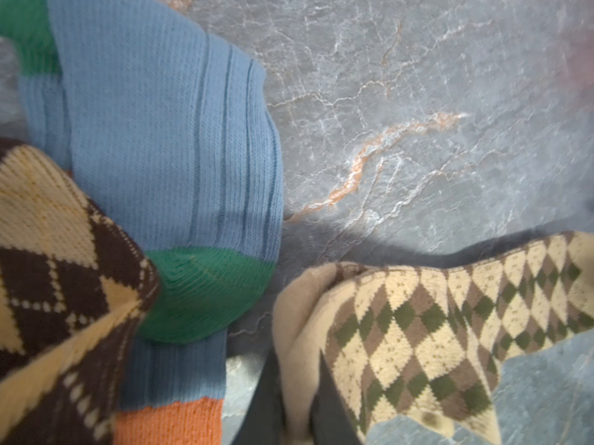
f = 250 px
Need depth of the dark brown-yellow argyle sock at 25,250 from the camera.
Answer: Looks like 8.1 cm.
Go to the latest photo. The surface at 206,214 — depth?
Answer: It's 10.0 cm away.
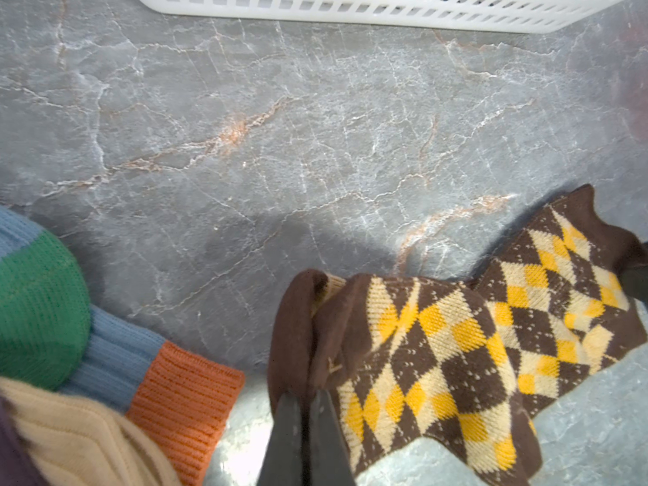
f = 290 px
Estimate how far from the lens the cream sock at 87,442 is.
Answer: 9.9 cm, roughly.
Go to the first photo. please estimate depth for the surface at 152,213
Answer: Roughly 9.4 cm from the viewpoint.
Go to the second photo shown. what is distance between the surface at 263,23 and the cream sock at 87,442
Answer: Around 20.0 cm, point to point.
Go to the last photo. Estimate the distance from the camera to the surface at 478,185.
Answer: The depth is 19.9 cm.
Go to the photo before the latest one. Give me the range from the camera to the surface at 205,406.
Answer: Somewhere near 11.0 cm.
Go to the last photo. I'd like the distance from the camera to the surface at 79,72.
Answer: Depth: 12.7 cm.
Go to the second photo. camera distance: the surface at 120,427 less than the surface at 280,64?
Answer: yes
